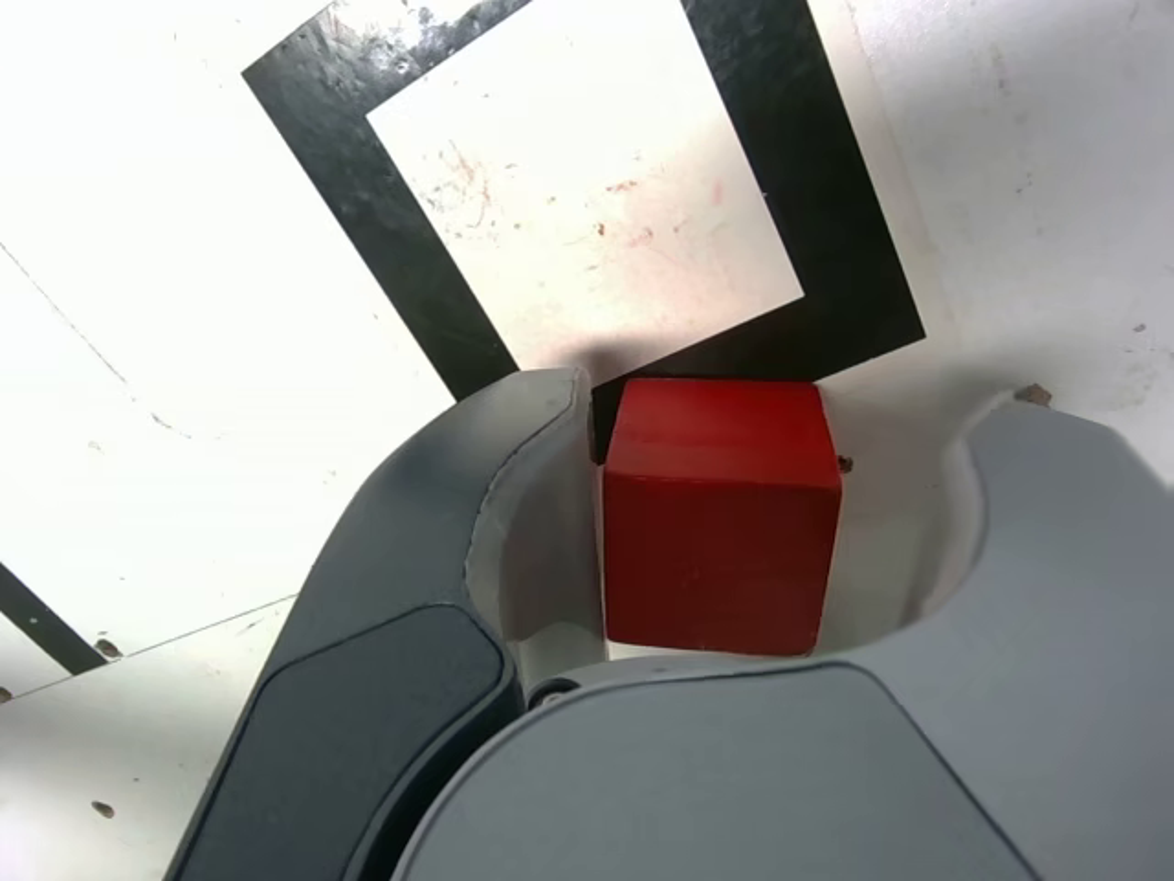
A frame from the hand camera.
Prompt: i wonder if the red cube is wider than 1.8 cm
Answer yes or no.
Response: yes

